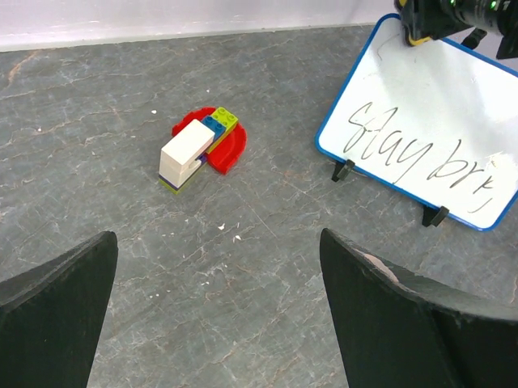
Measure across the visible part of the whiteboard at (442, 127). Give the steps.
True size ≈ 21.0 cm
Edges: (409, 195), (479, 55)
Size in the image = √((479 - 409)² + (195 - 55)²) = 157 px
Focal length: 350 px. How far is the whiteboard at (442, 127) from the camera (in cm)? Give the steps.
Depth = focal length × true size / size in the image = 350 × 21.0 / 157 = 46.8 cm
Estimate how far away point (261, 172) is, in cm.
51.0
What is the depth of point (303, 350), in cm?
40.9
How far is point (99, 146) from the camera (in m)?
0.475
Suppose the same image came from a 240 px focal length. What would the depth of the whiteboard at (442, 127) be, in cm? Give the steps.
Depth = focal length × true size / size in the image = 240 × 21.0 / 157 = 32.1 cm
